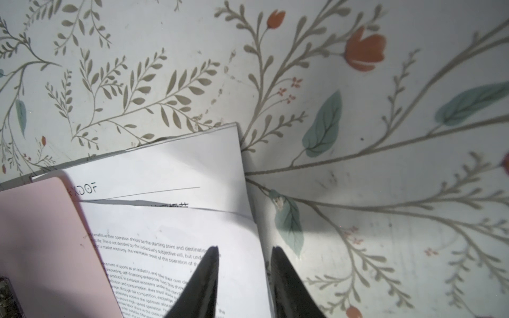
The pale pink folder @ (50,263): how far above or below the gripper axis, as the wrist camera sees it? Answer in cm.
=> Down by 9.8 centimeters
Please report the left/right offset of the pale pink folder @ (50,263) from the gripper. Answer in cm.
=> Left by 21.0 centimeters
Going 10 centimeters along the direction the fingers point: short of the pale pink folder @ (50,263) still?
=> No
